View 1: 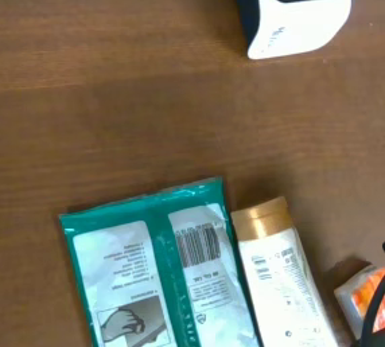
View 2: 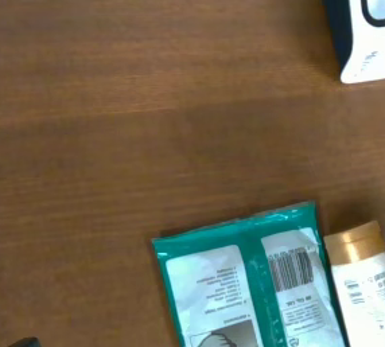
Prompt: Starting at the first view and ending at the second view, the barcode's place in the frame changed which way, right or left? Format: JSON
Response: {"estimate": "right"}

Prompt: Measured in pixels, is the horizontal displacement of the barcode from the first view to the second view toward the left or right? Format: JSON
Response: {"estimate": "right"}

